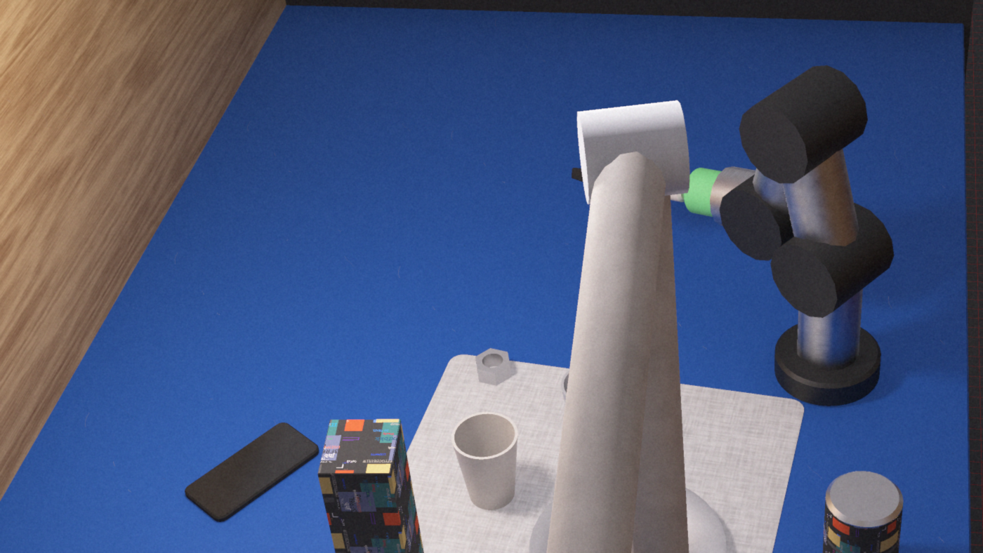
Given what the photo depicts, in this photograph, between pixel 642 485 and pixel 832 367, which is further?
pixel 832 367

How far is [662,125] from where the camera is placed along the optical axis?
1.068 m

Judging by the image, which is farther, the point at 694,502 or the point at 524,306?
the point at 524,306

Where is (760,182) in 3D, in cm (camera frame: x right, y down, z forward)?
(29.4, -10.3, 182.6)

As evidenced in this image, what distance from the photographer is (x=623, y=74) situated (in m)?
2.445

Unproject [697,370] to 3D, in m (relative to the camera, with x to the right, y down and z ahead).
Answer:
(0.240, 0.109, 1.944)

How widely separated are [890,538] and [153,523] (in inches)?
31.02

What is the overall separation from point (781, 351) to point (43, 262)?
86.1 centimetres

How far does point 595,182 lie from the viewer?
1.069 m

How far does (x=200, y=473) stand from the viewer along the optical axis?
188.7 cm

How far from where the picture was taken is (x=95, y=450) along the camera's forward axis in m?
1.932

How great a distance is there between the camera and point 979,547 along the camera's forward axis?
254.5 cm

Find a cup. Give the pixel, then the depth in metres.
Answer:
(487, 457), 1.738 metres

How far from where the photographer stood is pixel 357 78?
2503 millimetres

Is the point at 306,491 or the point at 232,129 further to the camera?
the point at 232,129

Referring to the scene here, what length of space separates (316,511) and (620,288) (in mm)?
900

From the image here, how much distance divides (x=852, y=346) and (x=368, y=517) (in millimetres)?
606

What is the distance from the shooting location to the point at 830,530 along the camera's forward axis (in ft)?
5.356

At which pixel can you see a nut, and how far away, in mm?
(495, 372), 1941 mm
